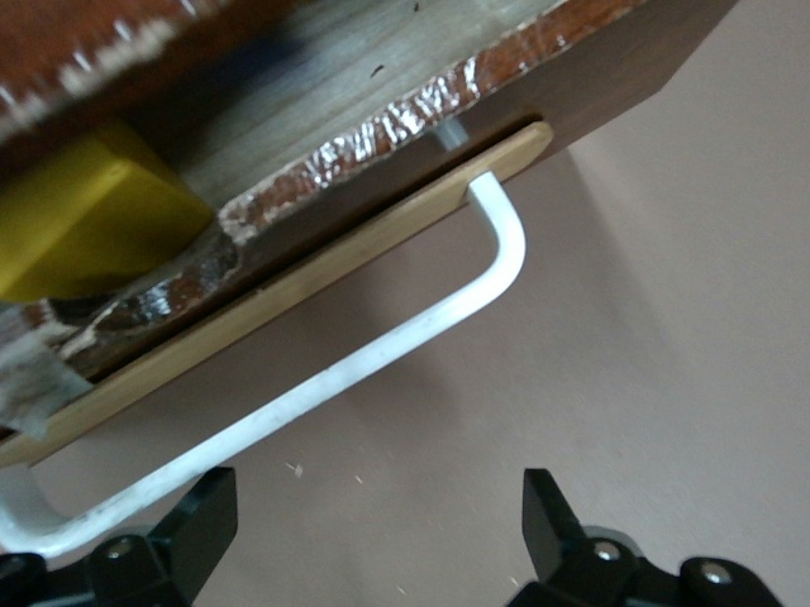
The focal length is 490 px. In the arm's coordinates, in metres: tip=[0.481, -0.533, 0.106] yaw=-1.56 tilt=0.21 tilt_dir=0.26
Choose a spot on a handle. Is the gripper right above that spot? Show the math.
Handle: at (379, 354)
Where the gripper would land: (402, 441)
Error right in the picture ≈ 0.004 m
Error up in the picture ≈ 0.046 m
Picture right, in the arm's axes = (cos(yaw), sin(yaw)) = (cos(-1.56), sin(-1.56)) = (0.011, -1.000)
Picture up, in the arm's axes = (-sin(yaw), cos(yaw)) = (1.000, 0.011)
Move = error right × picture right + error up × picture up = 0.004 × (0.011, -1.000) + 0.046 × (1.000, 0.011) = (0.046, -0.003) m
Goal = tip + move = (0.481, -0.533) + (0.046, -0.003) = (0.527, -0.536) m
Length of the move = √(0.046² + (-0.003)²) = 0.046 m
Lined up (within 0.02 m)? 0.046 ≥ 0.02, so no
